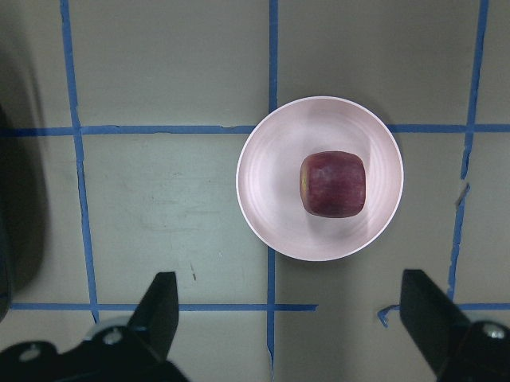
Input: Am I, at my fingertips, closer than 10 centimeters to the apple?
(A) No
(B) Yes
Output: (A)
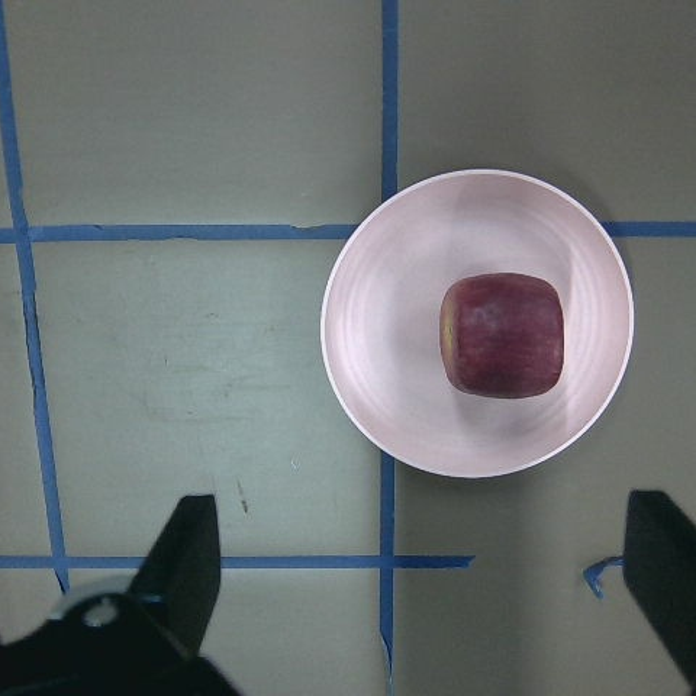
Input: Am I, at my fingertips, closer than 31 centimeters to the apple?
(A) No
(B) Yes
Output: (B)
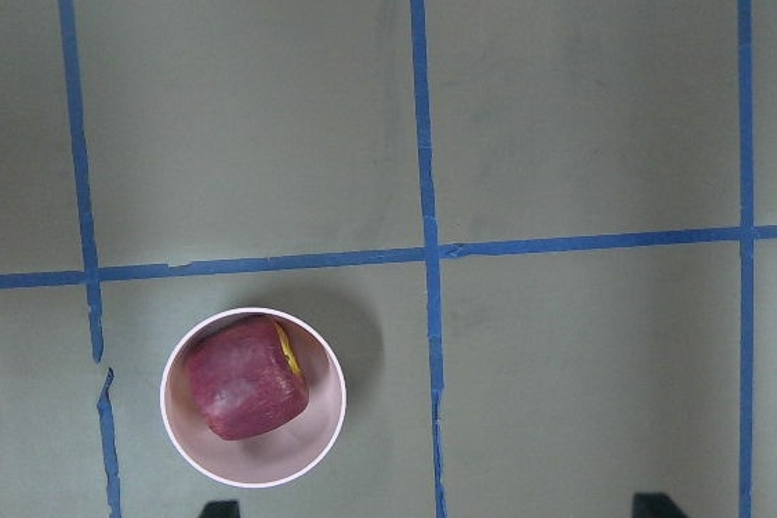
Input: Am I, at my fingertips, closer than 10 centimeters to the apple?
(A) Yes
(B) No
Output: (B)
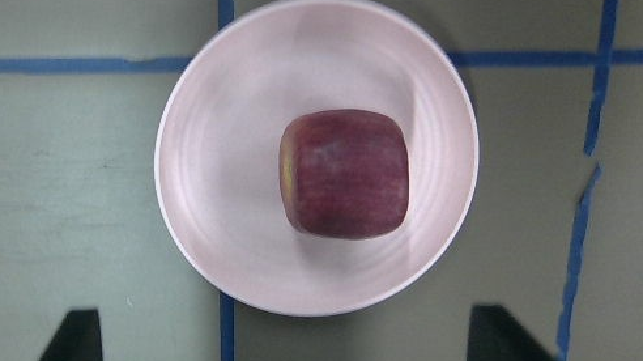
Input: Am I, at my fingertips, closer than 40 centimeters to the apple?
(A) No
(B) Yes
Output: (B)
